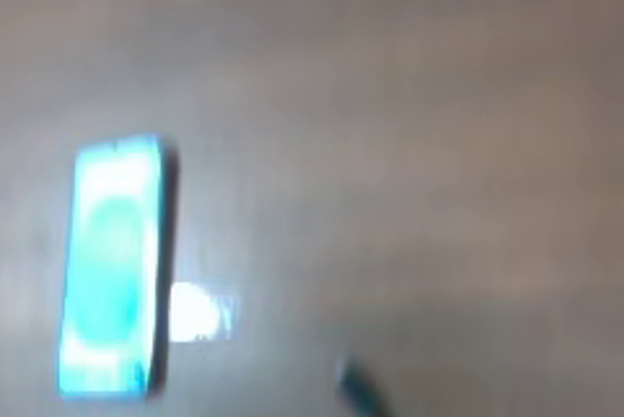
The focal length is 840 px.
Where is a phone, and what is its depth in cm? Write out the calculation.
Pixel: (115, 314)
Edge pixels: (108, 397), (127, 139)
Apparent size = sqrt((127 - 108)^2 + (397 - 139)^2) = 259 px
True size ≈ 15.1 cm
Distance = focal length * true size / apparent size = 840 * 15.1 / 259 = 49.0 cm
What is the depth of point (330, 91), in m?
0.434
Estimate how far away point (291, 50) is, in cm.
45.3
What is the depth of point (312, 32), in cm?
44.7
